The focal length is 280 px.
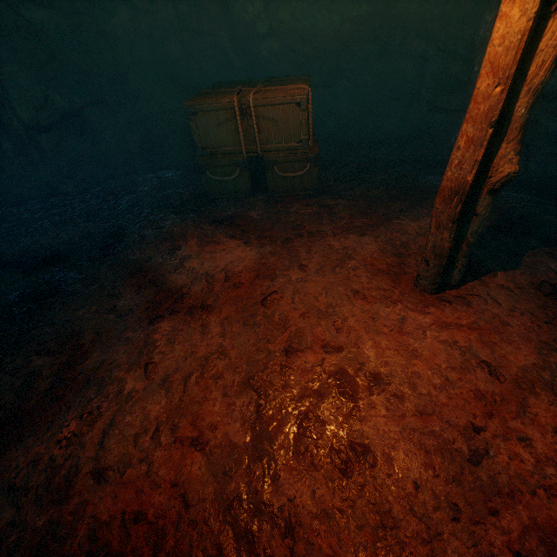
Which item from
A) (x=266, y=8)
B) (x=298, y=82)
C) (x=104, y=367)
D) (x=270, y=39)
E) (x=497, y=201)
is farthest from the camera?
(x=270, y=39)

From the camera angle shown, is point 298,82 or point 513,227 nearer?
point 513,227

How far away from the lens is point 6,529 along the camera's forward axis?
1.84 m

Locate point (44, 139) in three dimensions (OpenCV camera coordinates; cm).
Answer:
(-555, -330, 662)

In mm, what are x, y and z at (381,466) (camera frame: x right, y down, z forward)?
(743, 1351, 2006)

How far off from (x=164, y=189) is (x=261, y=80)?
306 centimetres

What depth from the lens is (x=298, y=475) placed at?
79.4 inches

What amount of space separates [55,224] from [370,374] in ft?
20.5

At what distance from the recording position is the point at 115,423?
7.57 feet

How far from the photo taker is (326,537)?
69.1 inches

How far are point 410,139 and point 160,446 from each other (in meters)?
8.06

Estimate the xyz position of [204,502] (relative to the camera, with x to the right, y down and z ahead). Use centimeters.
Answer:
(-52, 155, 193)

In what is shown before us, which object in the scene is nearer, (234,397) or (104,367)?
(234,397)

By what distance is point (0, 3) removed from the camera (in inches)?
218

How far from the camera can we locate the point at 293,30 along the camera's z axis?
21.4ft

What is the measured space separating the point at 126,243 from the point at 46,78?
191 inches

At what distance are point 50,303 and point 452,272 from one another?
5.01 meters

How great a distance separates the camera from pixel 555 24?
171 cm

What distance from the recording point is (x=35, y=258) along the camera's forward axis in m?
4.61

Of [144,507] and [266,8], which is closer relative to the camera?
[144,507]

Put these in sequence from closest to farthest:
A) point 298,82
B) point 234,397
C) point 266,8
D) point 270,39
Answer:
1. point 234,397
2. point 298,82
3. point 266,8
4. point 270,39

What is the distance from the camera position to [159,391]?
8.23ft

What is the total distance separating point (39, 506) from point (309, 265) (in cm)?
326
